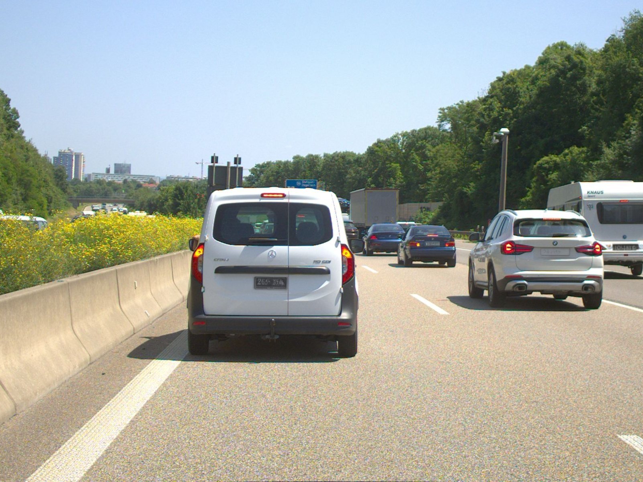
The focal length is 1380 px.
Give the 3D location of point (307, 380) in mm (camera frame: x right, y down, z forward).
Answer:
(-131, 1282, 12777)

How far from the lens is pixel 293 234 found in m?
13.6

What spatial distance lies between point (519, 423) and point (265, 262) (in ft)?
13.6

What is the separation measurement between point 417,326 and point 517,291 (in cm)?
397

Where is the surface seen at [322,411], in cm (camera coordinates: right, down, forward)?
(1, 131, 1065)

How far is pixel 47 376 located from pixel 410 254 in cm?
3654

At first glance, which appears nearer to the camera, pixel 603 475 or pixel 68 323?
pixel 603 475

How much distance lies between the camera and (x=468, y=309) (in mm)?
22965

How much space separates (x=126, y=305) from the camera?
16.6 m

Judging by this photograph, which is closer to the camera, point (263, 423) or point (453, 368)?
point (263, 423)

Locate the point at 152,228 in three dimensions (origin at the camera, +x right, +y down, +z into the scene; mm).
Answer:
(-2746, -200, 22447)

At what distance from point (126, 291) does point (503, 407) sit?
6.98 m

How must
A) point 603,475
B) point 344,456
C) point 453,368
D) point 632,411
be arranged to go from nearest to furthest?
point 603,475 < point 344,456 < point 632,411 < point 453,368

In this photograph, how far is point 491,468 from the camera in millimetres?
8366

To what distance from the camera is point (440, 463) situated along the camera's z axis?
848 centimetres

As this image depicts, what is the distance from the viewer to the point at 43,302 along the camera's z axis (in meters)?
11.8

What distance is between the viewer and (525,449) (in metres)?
9.08

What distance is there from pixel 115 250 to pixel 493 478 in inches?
478

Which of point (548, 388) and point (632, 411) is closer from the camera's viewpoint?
point (632, 411)

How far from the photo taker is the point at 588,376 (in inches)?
528

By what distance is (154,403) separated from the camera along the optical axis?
435 inches

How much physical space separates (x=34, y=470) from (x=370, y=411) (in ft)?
11.0

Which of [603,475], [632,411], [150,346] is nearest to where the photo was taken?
[603,475]
